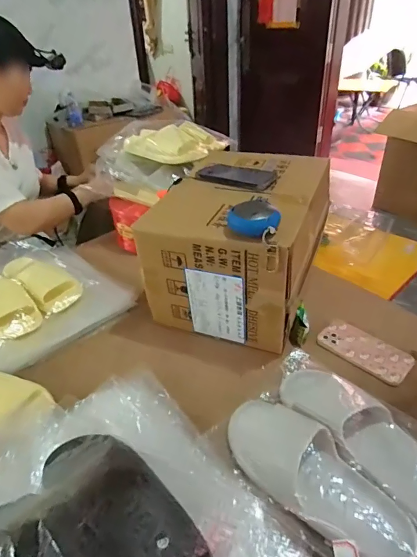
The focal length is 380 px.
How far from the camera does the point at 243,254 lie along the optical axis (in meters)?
0.597

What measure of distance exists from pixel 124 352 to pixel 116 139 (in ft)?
1.720

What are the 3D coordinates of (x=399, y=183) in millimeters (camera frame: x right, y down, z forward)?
(982, -489, 1942)

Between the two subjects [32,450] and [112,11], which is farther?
[112,11]

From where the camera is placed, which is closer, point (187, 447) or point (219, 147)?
point (187, 447)

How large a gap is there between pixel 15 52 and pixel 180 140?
0.517 m

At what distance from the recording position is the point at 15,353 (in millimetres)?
709

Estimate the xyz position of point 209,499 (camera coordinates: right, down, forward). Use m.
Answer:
(0.002, 0.284, 0.485)

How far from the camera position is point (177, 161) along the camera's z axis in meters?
0.869

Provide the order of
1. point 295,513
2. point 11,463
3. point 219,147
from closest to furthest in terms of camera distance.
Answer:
point 295,513, point 11,463, point 219,147

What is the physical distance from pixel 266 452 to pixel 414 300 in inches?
64.65

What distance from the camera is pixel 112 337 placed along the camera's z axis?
0.779 metres

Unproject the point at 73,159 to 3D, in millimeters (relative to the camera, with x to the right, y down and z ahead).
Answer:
(-778, -684, 2173)

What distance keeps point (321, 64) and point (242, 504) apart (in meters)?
2.663

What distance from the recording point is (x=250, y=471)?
0.518 meters

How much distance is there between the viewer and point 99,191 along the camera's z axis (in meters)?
0.994

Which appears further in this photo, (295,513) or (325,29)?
(325,29)

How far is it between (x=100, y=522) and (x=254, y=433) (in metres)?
0.234

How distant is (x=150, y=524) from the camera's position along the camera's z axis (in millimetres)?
436

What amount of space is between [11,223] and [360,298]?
941mm

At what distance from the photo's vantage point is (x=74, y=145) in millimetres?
2141

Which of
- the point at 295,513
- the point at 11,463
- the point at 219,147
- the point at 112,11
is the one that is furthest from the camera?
the point at 112,11

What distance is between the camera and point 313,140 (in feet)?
8.710
